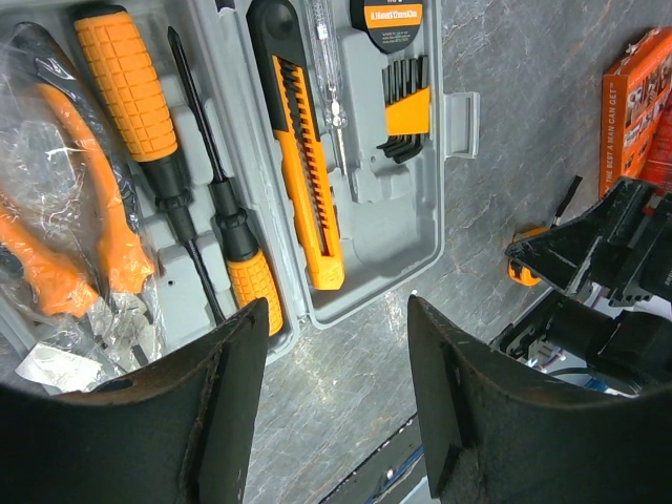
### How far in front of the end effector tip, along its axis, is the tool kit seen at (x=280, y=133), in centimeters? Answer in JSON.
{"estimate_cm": 9.3}

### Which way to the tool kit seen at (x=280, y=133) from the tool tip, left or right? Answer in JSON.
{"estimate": "left"}

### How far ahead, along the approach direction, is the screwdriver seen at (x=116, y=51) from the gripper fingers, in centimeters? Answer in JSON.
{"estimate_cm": 7.1}

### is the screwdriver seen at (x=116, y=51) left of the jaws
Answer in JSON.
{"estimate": true}

